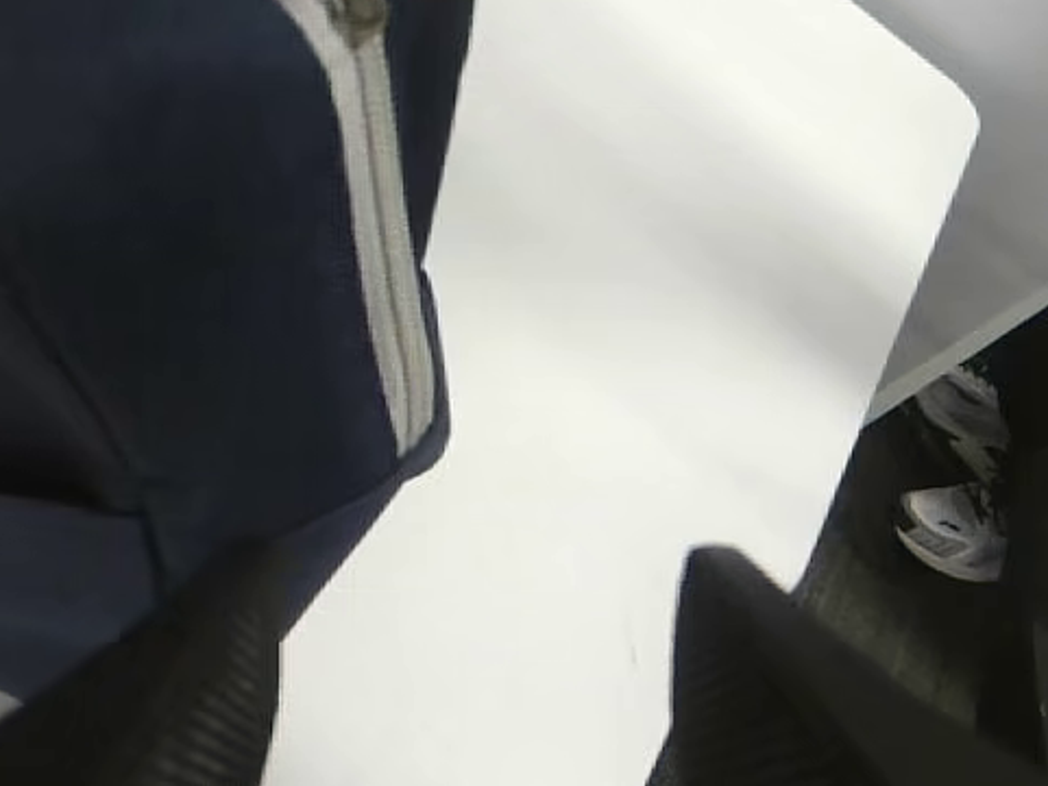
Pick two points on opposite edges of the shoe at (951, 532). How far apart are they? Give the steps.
Real size ≈ 8.7 cm
Opposite edges: (951, 486), (951, 575)
Apparent size = 575 − 486 = 89 px
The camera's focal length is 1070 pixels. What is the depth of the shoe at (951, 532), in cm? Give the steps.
Depth = focal length × real size ÷ apparent size = 1070 × 8.7 ÷ 89 = 104.6 cm
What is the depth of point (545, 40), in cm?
46.7
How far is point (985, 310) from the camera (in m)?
0.691
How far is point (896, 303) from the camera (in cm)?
46.1
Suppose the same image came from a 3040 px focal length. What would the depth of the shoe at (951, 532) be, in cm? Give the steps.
Depth = focal length × real size ÷ apparent size = 3040 × 8.7 ÷ 89 = 297.2 cm
